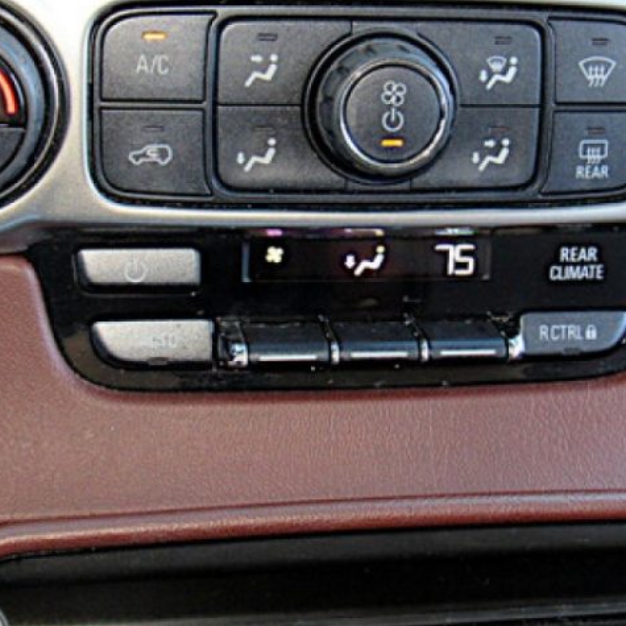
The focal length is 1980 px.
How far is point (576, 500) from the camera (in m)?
0.512
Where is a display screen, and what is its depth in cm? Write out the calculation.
Location: (367, 257)
Endpoints: (245, 260), (488, 257)
Span in pixels = √((488 - 245)² + (260 - 257)²) = 243 px
Actual span ≈ 6.0 cm
Distance = focal length · actual span / span in pixels = 1980 · 6.0 / 243 = 48.9 cm
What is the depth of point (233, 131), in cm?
47.2
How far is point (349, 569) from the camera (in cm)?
51.6
